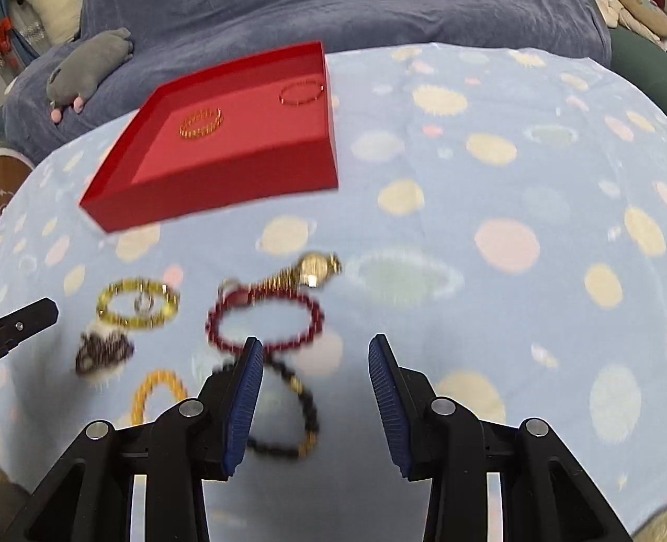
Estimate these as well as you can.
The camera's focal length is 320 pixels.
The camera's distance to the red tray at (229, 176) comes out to 8.9 in.
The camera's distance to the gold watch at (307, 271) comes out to 8.0 in.
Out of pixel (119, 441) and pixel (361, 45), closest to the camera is pixel (119, 441).
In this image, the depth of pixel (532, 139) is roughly 9.7 in.
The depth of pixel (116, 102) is 30.3 in.
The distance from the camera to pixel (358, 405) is 6.3 in.
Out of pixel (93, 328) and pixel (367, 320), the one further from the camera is pixel (93, 328).
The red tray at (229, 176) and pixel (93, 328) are 6.7 in apart.
